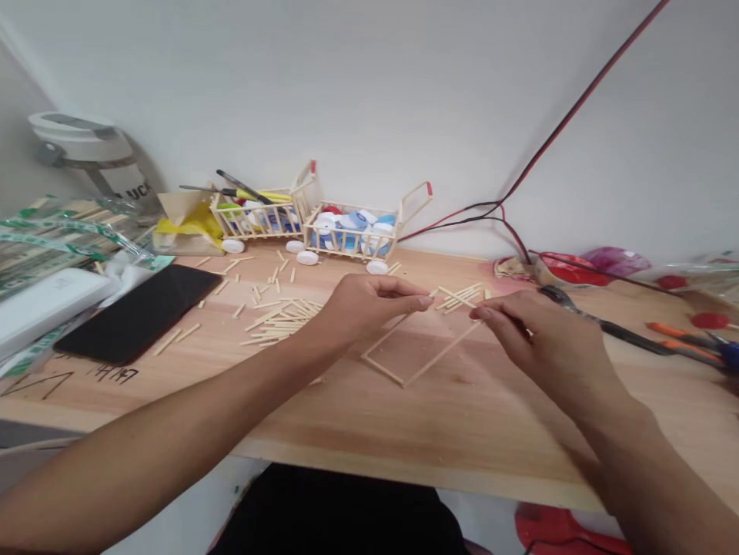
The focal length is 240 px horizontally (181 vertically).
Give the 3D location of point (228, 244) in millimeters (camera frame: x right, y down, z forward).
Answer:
(-216, -67, 358)

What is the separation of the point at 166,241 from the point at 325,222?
0.234 metres

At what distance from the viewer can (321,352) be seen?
0.595ft

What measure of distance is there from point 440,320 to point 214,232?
382mm

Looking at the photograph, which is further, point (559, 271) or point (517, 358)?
point (559, 271)

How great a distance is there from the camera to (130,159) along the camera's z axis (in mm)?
324

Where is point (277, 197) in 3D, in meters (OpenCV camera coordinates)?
(-0.130, -0.149, 0.335)

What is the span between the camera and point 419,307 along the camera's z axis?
241 millimetres

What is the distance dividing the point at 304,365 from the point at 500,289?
1.132 ft

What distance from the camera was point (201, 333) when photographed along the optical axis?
26.4 centimetres

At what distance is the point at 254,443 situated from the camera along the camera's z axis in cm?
19.7

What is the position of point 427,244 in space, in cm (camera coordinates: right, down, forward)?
(10.2, -7.8, 44.2)

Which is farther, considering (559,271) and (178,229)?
(559,271)

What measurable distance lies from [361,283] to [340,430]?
17.5 cm

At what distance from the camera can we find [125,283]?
0.911 ft

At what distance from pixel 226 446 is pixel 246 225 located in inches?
12.72

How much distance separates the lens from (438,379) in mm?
267

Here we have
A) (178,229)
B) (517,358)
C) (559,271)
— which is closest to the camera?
(517,358)

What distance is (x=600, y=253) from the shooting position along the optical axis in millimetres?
424

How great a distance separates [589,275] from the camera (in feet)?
1.353

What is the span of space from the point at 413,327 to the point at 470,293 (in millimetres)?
127

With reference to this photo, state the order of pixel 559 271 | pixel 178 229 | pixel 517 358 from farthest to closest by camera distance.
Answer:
pixel 559 271, pixel 178 229, pixel 517 358
